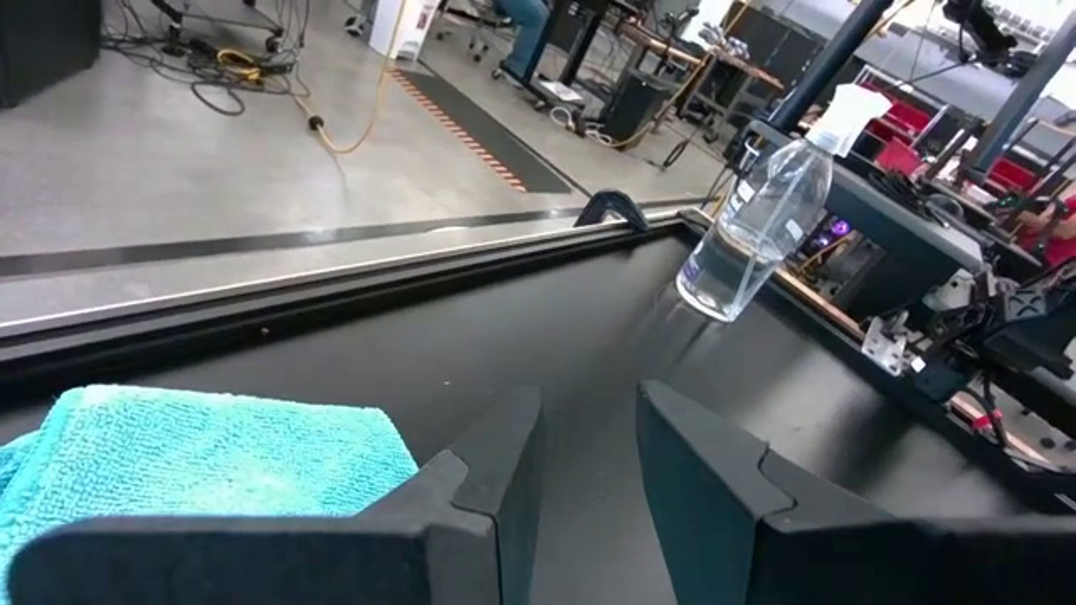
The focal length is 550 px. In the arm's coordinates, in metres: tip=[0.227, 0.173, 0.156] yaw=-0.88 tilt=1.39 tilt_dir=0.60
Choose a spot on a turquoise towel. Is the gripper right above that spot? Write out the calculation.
Turquoise towel: pixel (200, 452)
Going straight down, the gripper lands: below the image
Error right in the image ~ -0.088 m
Error up in the image ~ 0.047 m
Image right, in the arm's axes = (cos(yaw), sin(yaw)) = (cos(-0.88), sin(-0.88)) = (0.637, -0.771)
Image up, in the arm's axes = (-sin(yaw), cos(yaw)) = (0.771, 0.637)
Move = error right * image right + error up * image up = -0.088 * (0.637, -0.771) + 0.047 * (0.771, 0.637) = (-0.020, 0.098) m
Target = tip + move = (0.227, 0.173) + (-0.020, 0.098) = (0.207, 0.271) m
Distance to move = sqrt((-0.020)**2 + 0.098**2) = 0.100 m
Lined up (within 0.02 m)? 0.100 >= 0.02, so no
